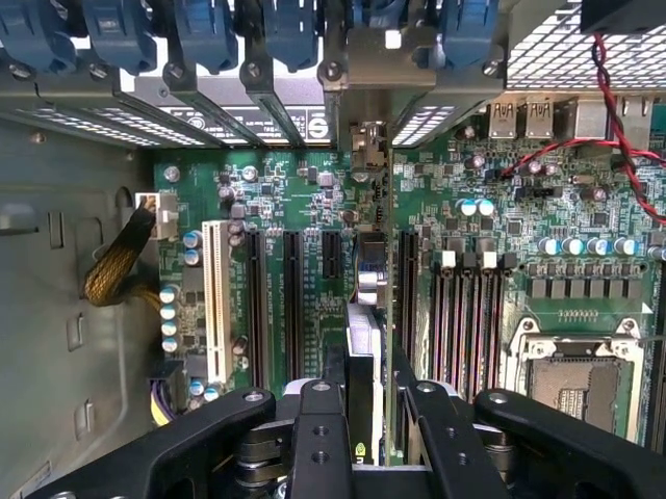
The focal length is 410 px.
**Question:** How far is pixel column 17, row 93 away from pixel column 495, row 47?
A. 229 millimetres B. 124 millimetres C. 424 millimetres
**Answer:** B

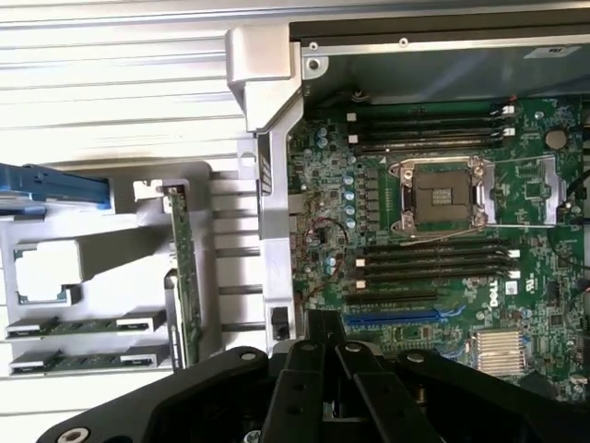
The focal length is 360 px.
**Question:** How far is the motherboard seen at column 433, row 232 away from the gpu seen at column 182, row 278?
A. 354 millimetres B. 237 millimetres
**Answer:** B

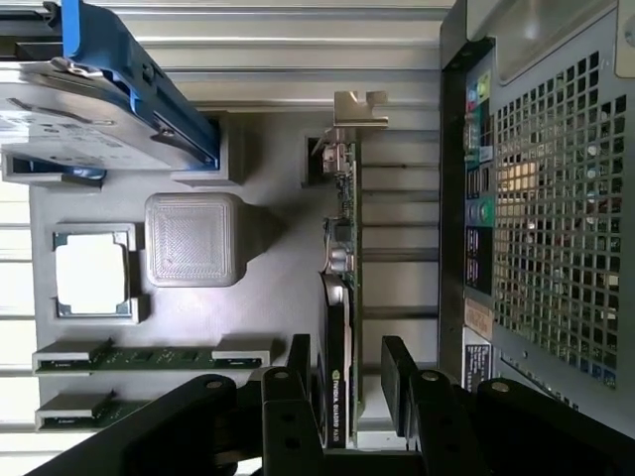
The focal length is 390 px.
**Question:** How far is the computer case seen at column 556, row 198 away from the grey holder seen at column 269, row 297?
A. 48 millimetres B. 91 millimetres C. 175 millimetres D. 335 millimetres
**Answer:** C

